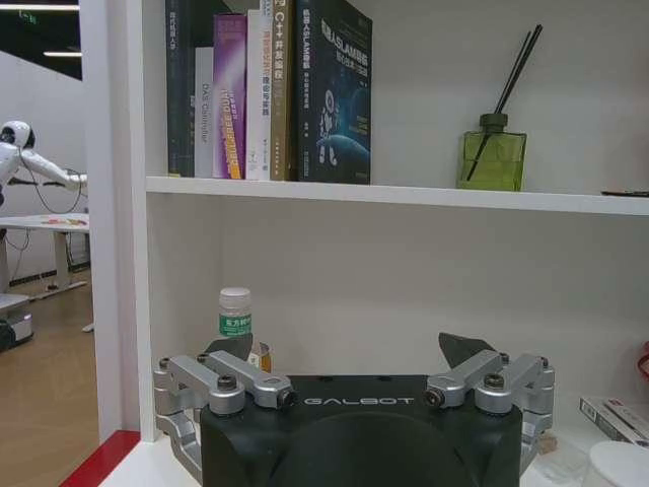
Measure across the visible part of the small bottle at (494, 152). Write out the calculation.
Real size ≈ 8.8 cm
Opposite edges: (463, 149), (524, 155)
Size in pixels = √((524 − 463)² + (155 − 149)²) = 61 px
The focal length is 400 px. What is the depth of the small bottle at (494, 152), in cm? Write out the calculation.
Depth = focal length × real size ÷ size in pixels = 400 × 8.8 ÷ 61 = 57.7 cm
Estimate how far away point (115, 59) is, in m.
0.671
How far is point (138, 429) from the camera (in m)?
0.774
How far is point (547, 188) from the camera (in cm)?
61.1
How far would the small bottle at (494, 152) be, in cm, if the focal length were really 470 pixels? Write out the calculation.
Depth = focal length × real size ÷ size in pixels = 470 × 8.8 ÷ 61 = 67.8 cm
